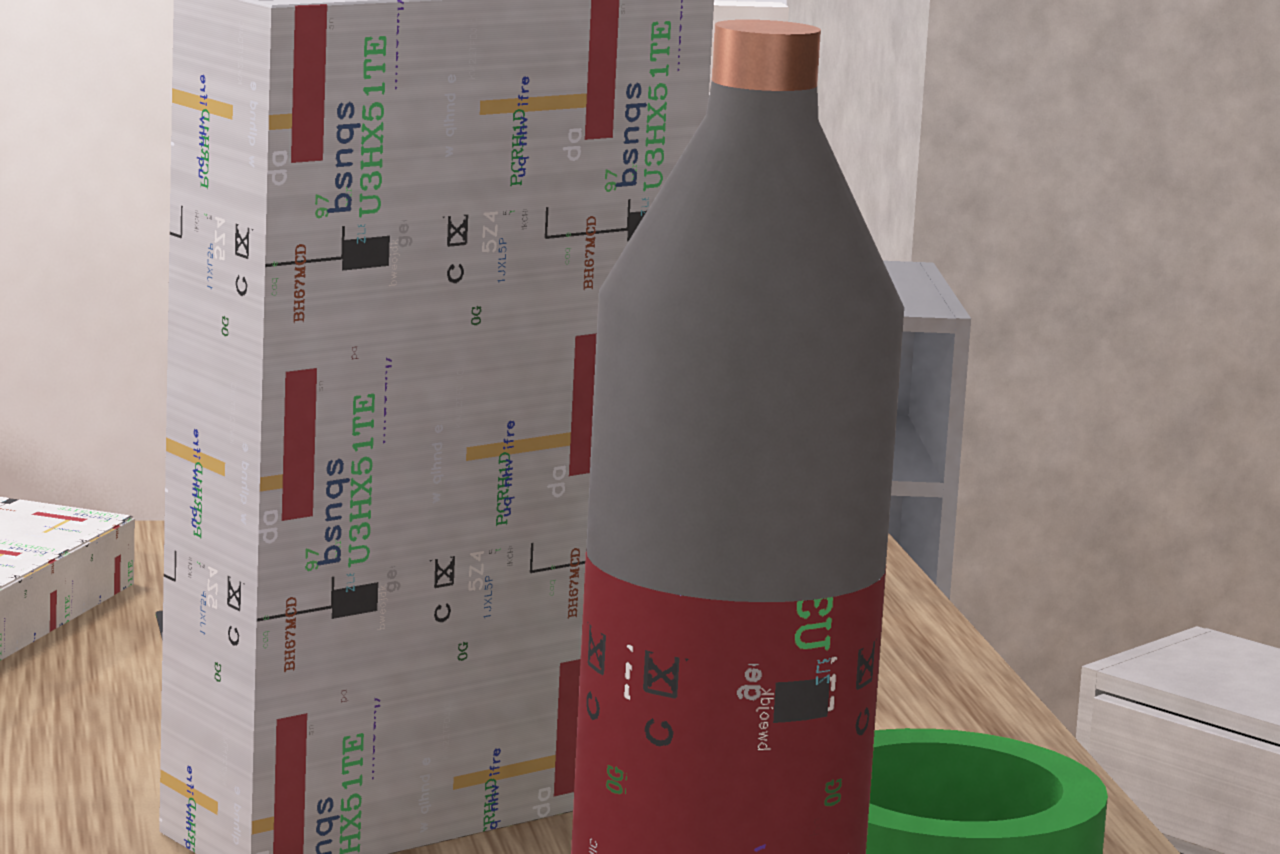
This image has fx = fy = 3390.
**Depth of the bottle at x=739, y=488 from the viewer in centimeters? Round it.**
~94 centimetres

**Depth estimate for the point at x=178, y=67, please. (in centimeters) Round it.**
~111 centimetres

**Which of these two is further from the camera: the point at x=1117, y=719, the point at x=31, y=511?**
the point at x=1117, y=719

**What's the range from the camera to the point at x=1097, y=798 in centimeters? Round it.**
~112 centimetres

